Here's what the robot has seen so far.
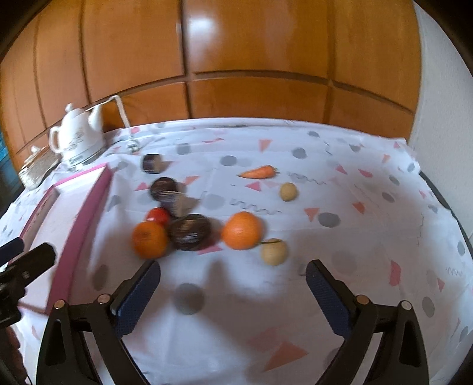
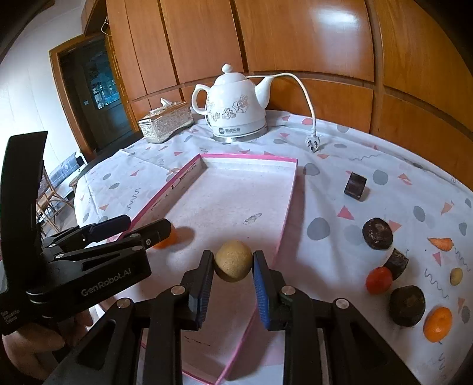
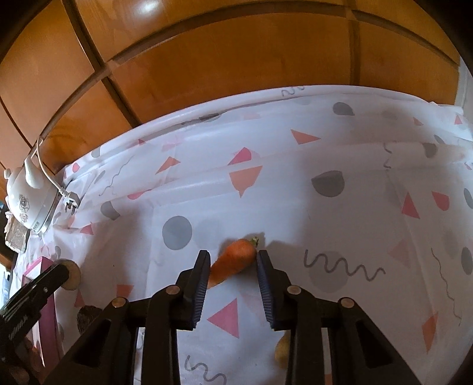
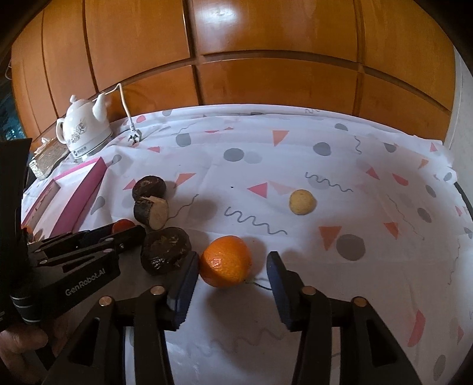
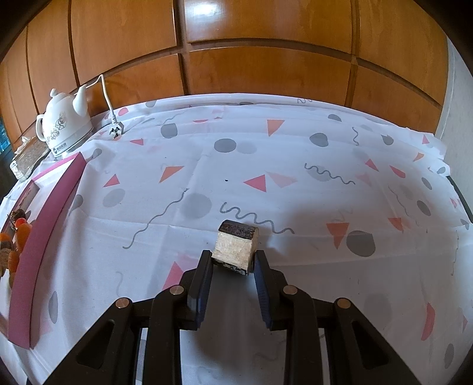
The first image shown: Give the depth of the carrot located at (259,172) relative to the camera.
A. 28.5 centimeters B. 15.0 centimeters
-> A
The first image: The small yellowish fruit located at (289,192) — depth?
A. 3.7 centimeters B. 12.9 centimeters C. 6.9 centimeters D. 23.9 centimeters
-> D
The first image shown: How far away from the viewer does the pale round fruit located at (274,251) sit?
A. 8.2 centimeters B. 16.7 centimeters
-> B
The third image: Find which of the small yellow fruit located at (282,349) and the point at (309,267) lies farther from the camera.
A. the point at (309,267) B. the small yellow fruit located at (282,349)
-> A
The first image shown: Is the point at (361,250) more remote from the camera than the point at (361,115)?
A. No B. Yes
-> A
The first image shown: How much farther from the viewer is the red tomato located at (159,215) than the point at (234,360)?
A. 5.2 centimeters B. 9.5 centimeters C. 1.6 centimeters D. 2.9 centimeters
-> B
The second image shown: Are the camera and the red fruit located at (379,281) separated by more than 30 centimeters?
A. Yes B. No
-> B
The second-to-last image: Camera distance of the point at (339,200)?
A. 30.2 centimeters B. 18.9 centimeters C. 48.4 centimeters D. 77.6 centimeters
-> B
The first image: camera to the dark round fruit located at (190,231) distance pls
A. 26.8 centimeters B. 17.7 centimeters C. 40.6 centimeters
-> B
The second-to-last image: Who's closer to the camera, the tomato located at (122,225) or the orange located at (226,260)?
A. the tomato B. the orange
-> B
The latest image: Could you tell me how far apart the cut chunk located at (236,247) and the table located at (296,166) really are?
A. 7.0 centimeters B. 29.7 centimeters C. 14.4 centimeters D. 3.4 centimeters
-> C
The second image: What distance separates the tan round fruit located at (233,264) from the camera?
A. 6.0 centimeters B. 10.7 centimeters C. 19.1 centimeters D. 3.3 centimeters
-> B
